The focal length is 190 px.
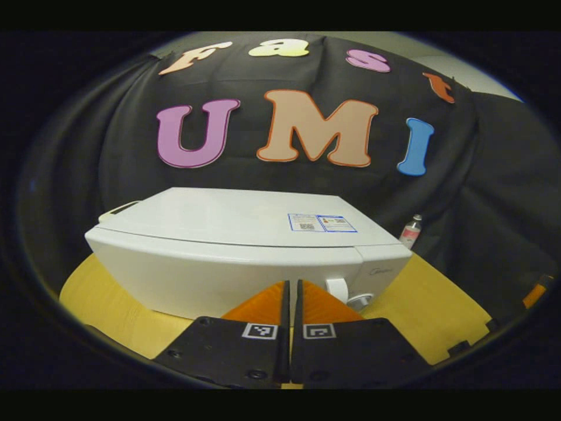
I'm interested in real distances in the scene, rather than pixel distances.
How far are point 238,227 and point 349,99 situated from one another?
558 millimetres

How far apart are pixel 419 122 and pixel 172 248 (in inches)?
29.88

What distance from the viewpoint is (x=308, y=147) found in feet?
1.70

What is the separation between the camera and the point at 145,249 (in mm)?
148

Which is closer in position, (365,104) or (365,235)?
(365,235)

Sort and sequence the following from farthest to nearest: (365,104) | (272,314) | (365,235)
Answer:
(365,104), (365,235), (272,314)

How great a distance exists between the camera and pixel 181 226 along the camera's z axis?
20.1cm

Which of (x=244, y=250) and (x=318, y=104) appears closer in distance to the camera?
(x=244, y=250)

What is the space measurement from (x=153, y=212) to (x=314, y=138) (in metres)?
0.47

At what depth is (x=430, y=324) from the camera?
238 mm

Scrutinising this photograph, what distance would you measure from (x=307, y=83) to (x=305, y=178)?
0.35m

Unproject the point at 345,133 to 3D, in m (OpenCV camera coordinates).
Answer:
(0.191, -0.267, 0.499)

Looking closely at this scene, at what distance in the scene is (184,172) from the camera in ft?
1.80

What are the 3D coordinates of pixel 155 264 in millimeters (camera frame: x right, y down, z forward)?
(-131, 62, 155)

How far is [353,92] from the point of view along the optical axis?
1.506ft

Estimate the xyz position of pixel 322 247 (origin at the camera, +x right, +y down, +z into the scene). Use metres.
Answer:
(0.044, 0.043, 0.187)

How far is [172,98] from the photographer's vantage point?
17.80 inches

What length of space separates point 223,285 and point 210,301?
0.151 feet

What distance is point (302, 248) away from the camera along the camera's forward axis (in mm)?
182

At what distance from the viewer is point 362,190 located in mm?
560

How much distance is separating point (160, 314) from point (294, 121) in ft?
2.00

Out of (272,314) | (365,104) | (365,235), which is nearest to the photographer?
(272,314)

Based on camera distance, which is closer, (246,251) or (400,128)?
(246,251)
